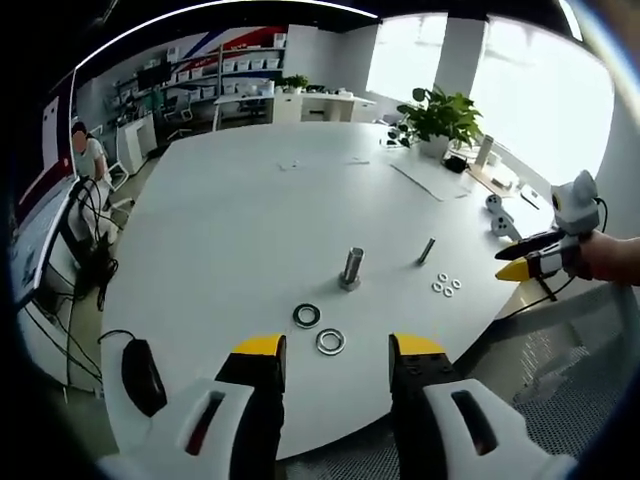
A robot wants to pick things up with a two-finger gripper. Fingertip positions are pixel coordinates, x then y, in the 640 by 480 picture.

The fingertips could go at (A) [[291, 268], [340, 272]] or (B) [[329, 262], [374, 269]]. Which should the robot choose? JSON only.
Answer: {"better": "B", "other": "misses"}

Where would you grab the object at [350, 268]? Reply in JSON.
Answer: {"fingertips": [[331, 258], [374, 275]]}

